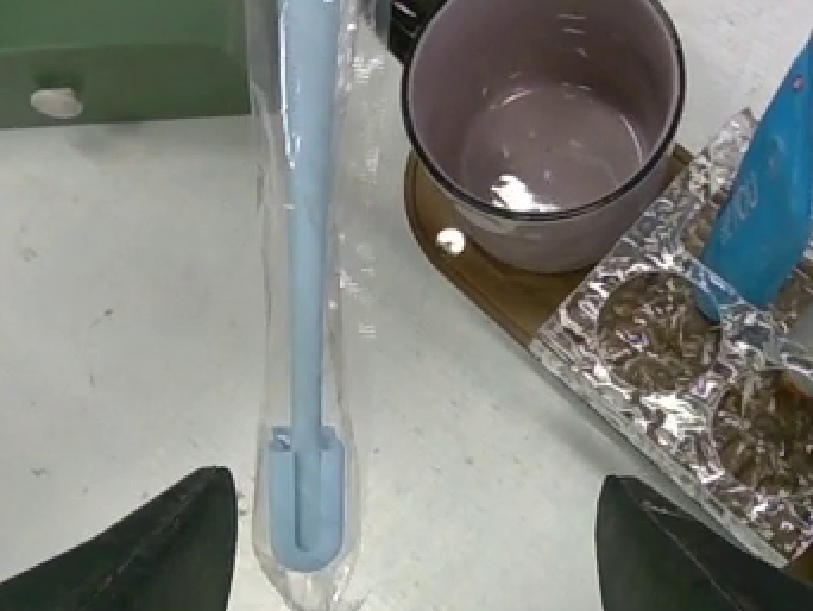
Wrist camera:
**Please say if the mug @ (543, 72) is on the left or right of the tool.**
My answer: right.

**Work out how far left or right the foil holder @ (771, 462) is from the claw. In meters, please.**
0.10 meters to the right, approximately.

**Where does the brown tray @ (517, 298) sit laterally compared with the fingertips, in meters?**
Probably 0.04 meters to the right.

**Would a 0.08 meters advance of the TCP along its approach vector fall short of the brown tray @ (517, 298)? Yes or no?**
Yes.

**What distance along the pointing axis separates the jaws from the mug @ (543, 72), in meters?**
Approx. 0.24 meters.

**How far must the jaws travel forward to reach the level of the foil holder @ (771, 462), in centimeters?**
Close to 7 centimeters.

